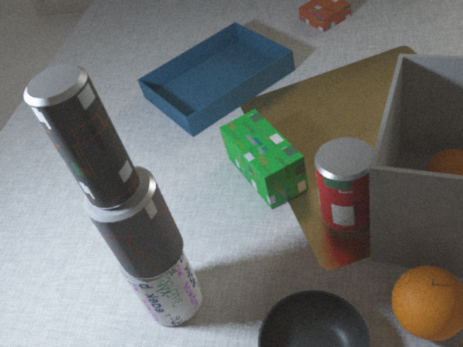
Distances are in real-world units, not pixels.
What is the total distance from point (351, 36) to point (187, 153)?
41.0 cm

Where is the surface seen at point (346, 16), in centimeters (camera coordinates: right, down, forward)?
(23.4, -31.8, 101.7)

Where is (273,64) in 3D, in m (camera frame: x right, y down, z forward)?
(0.076, -0.195, 0.896)

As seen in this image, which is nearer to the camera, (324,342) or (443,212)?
(443,212)

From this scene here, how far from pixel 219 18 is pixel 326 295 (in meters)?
0.753

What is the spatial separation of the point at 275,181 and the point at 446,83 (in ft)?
0.822

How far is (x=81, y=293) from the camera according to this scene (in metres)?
0.689

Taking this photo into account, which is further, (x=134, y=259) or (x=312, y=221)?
(x=312, y=221)

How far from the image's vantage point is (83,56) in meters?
1.139

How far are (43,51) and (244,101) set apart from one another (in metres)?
2.054

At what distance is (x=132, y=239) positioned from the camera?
19.37 inches

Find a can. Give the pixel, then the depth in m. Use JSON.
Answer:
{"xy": [83, 134], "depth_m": 0.408}

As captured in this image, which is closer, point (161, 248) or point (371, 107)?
point (161, 248)

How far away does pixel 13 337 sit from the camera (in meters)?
0.663

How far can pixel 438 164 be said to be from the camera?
2.086 feet

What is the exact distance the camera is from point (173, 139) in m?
0.873

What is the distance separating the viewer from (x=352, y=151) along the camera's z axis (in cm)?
61.3

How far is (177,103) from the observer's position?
36.90 inches
